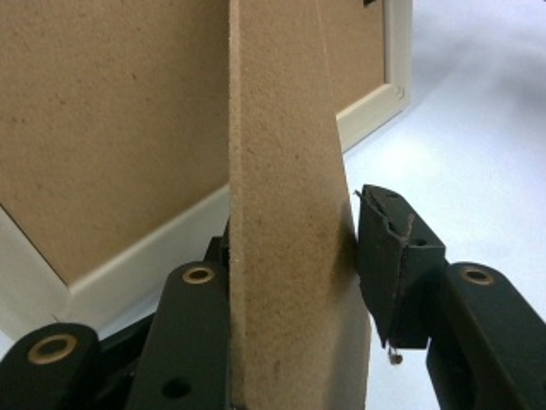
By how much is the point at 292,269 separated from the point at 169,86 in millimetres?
115

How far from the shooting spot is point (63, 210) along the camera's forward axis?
15.2 centimetres

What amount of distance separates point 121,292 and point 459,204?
0.616ft

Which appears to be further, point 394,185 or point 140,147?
point 394,185

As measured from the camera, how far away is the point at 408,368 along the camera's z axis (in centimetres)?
15.6

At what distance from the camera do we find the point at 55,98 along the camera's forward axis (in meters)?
0.14

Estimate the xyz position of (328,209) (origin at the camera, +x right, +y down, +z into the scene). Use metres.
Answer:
(0.014, 0.001, 0.093)

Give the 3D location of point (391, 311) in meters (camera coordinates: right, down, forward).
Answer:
(0.024, 0.022, 0.076)

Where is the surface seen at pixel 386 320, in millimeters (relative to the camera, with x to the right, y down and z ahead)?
(24, 24, 78)

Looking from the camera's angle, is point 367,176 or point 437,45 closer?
point 367,176

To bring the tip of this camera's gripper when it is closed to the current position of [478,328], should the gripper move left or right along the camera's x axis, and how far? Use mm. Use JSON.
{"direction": "right", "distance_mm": 24}

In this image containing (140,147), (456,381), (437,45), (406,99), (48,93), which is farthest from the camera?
(437,45)

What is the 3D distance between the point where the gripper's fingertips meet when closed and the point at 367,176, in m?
0.12

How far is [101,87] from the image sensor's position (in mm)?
145

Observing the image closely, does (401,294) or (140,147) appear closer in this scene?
(401,294)

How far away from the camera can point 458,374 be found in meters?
0.06

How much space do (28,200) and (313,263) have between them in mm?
119

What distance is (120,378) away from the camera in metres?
0.06

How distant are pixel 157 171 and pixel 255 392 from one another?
0.13 m

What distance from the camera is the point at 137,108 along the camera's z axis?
0.16 m

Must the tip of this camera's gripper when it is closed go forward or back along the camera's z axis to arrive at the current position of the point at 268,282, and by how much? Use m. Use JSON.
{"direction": "back", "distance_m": 0.035}

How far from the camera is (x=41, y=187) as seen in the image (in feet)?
0.47

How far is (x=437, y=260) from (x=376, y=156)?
0.17 metres

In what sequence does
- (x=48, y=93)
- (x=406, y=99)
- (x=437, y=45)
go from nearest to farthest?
(x=48, y=93), (x=406, y=99), (x=437, y=45)

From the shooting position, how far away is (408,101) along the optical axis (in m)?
0.26

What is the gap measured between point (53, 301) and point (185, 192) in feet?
0.24

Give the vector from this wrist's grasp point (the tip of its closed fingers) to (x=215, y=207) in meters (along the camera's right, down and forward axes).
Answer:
(-0.037, 0.006, 0.085)
